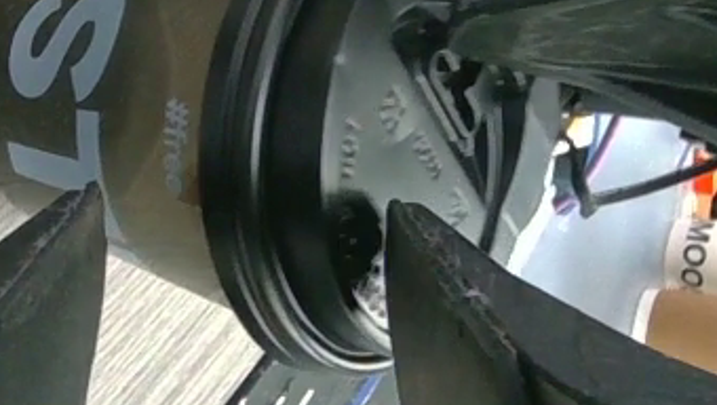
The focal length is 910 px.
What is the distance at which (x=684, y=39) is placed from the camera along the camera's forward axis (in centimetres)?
15.2

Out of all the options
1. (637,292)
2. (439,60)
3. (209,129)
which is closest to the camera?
(209,129)

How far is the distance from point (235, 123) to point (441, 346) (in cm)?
5.2

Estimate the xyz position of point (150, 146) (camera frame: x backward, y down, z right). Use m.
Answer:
(-0.150, -0.009, -0.035)

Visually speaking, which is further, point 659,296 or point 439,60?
point 659,296

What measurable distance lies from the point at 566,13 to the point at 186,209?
0.068 m

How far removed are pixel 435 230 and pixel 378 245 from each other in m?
0.027

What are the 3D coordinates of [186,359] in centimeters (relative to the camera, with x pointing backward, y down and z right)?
(-28.4, 4.8, -5.4)

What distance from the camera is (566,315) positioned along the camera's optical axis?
0.324 ft

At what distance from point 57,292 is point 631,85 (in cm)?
10.5

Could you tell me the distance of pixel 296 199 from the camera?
13.9 cm

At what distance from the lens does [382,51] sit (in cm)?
14.7

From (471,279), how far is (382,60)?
0.052 m

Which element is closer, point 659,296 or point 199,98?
point 199,98

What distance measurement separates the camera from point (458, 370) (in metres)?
0.095

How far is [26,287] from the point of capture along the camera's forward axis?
0.100 metres

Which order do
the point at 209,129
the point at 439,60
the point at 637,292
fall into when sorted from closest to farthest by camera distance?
the point at 209,129, the point at 439,60, the point at 637,292

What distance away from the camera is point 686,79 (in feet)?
0.532

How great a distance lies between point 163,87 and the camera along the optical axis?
0.484ft

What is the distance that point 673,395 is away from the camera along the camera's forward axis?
0.071 metres

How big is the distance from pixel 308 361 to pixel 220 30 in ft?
0.185

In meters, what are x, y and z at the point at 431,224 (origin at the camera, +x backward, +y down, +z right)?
(-0.129, 0.003, 0.010)

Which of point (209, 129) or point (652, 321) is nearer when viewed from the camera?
point (209, 129)
